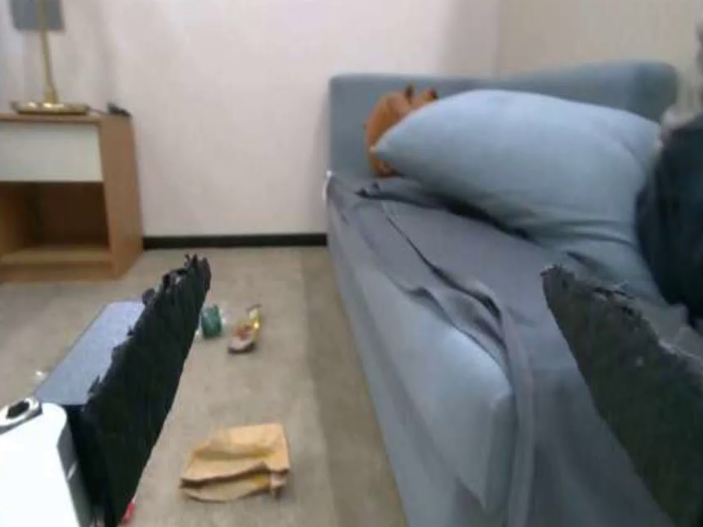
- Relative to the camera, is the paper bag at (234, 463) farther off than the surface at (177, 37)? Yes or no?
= no
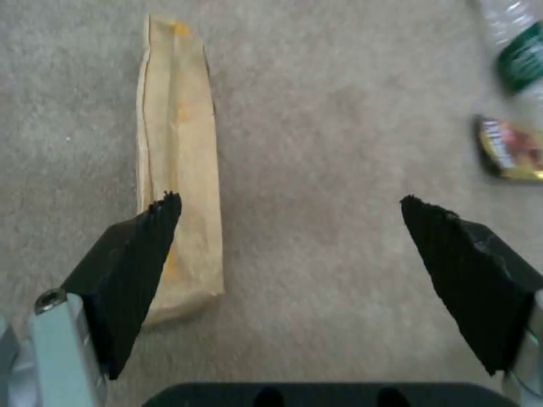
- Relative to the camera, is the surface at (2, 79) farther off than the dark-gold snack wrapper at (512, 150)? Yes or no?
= no
